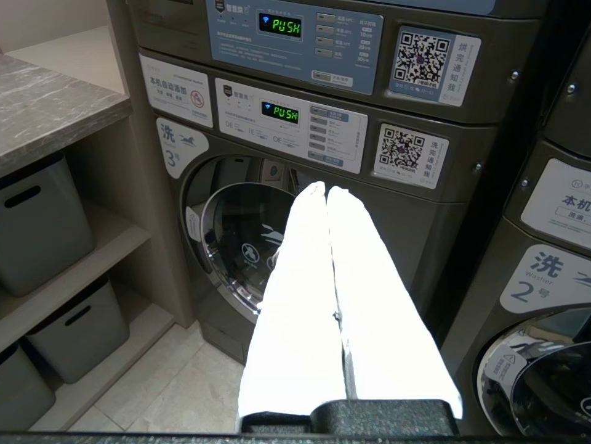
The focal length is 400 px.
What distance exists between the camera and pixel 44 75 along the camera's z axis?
963 millimetres

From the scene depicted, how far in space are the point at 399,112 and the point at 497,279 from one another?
0.32m

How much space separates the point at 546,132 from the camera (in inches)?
20.19

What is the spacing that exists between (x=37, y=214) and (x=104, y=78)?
0.36 metres

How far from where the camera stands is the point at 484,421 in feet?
2.83

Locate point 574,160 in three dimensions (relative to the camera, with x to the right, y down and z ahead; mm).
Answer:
(339, -75, 495)

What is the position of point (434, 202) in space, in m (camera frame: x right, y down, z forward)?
(0.217, -0.031, 0.640)

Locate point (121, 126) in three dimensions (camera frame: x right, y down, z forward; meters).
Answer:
(-0.404, -0.223, 0.930)

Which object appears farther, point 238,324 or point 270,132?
point 238,324

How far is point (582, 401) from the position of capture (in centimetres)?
71.2

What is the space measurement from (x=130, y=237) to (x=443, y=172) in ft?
2.98

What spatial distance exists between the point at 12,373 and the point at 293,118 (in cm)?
97.8

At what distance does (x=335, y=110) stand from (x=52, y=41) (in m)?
0.99

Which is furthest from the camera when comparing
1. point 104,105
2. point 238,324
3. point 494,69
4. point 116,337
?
point 116,337

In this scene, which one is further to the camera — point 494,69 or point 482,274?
point 482,274

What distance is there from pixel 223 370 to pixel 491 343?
0.90 metres

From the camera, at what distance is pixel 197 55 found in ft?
2.23

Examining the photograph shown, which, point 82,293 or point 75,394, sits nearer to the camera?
point 82,293

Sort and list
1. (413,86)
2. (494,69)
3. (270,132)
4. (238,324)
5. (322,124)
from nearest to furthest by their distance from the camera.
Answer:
(494,69) < (413,86) < (322,124) < (270,132) < (238,324)

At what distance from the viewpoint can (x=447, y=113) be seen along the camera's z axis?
0.54m

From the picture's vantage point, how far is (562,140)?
1.621 feet

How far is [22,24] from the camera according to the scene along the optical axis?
1068 mm

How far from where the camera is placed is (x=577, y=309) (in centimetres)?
60.2
